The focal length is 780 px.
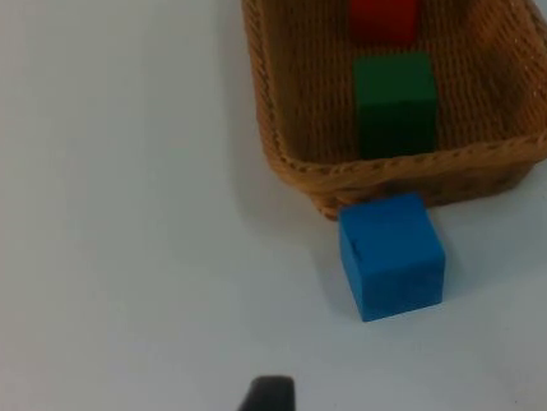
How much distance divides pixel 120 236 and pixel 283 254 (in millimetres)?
109

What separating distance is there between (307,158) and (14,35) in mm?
301

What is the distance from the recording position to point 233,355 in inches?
17.76

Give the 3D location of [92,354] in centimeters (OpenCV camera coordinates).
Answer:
(-10.5, 8.7, 46.3)

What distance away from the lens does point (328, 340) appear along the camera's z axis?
0.45 metres

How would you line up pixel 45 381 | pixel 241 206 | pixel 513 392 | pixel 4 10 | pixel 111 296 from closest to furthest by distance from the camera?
pixel 513 392, pixel 45 381, pixel 111 296, pixel 241 206, pixel 4 10

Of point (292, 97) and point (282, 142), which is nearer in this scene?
point (282, 142)

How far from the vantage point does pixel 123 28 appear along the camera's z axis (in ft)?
2.18

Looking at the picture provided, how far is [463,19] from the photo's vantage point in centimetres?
60.3

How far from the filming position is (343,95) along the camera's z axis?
569 millimetres

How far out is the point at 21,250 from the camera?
0.52 metres

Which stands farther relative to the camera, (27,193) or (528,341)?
(27,193)

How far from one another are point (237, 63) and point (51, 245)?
0.21 m

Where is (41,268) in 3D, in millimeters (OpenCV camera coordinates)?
(-147, 40, 508)

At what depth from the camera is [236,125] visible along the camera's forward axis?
1.885 ft

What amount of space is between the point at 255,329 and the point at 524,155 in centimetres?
18.6

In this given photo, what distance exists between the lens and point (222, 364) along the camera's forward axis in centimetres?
44.8

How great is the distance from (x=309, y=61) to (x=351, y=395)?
273 millimetres

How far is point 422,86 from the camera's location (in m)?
0.49

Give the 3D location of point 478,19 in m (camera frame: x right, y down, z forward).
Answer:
(0.153, -0.138, 0.579)

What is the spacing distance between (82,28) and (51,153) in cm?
14.5

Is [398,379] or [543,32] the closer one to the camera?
[398,379]

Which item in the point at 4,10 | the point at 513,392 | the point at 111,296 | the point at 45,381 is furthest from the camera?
the point at 4,10
